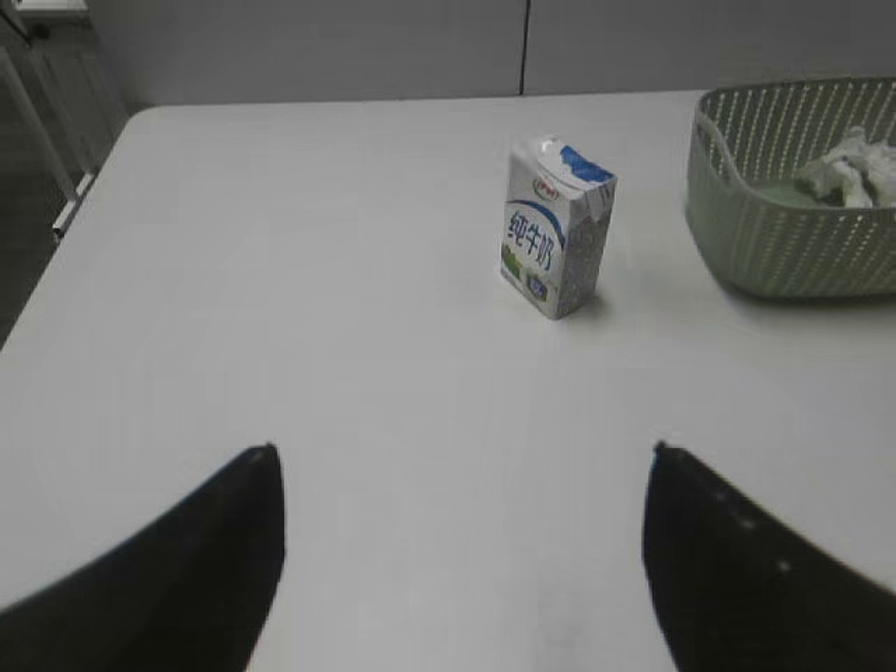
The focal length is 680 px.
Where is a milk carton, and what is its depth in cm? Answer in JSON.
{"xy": [557, 206], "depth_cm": 43.6}
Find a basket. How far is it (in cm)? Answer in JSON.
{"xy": [766, 238], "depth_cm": 44.9}
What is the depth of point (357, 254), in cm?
54.9
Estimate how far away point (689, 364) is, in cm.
46.2
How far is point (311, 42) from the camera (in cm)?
69.1
